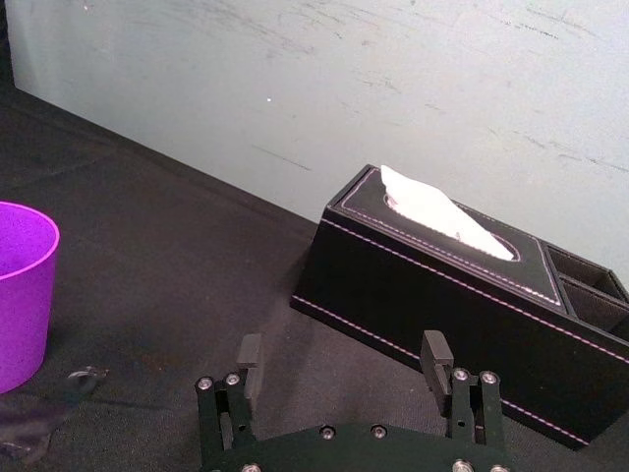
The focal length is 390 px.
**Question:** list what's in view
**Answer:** A purple cup, a clear shiny object lying near it, a black tissue box with a white tissue, a dark cloth surface, a grey wall panel and the gripper's two fingers.

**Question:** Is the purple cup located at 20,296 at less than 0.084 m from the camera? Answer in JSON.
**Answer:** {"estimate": false}

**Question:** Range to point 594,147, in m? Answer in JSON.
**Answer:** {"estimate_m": 0.533}

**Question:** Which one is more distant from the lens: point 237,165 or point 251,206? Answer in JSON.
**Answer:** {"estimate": "point 237,165"}

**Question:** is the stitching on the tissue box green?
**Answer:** no, it's pinkish

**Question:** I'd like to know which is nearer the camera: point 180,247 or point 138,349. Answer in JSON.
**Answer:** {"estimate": "point 138,349"}

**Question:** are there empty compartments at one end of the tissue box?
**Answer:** yes, at the right end

